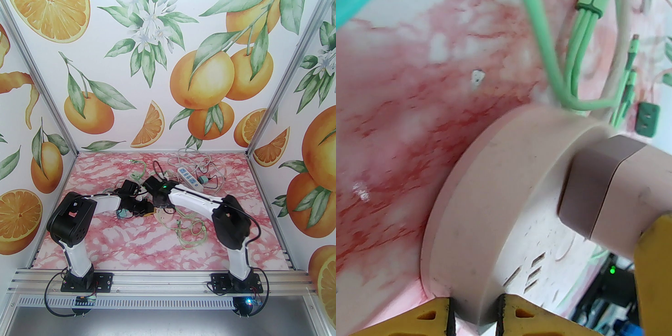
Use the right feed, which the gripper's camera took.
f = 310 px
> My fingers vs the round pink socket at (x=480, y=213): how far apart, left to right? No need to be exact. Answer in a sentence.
The side-to-side move that centers the gripper on the round pink socket at (x=480, y=213) is 8 millimeters to the right.
